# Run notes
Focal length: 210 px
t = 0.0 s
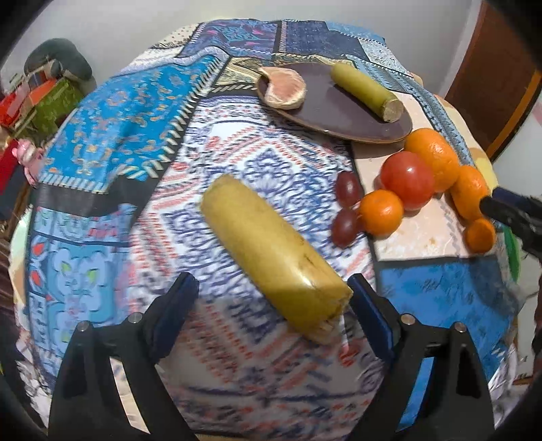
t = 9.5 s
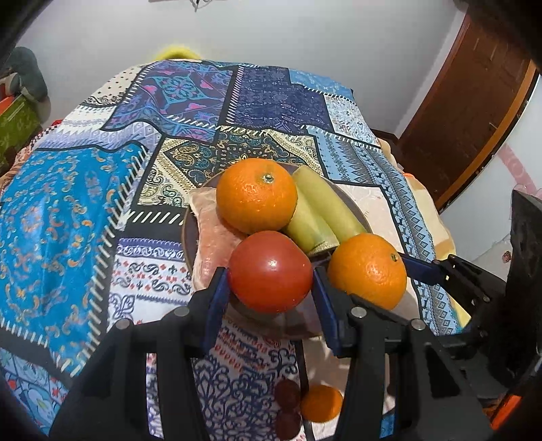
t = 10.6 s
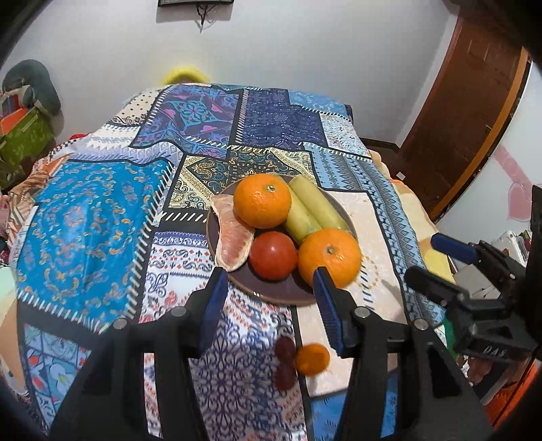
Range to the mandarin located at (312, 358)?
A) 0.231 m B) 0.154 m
B

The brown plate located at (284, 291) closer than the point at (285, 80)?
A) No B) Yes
B

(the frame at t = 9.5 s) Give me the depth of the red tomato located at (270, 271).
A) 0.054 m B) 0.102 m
B

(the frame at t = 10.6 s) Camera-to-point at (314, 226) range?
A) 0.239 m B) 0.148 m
A

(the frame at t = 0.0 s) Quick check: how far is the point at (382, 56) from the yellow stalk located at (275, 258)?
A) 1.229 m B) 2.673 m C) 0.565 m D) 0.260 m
C

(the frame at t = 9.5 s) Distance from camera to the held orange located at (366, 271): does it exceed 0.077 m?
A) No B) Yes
B

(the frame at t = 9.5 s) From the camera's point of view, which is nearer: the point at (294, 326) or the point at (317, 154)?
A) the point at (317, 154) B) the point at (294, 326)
B

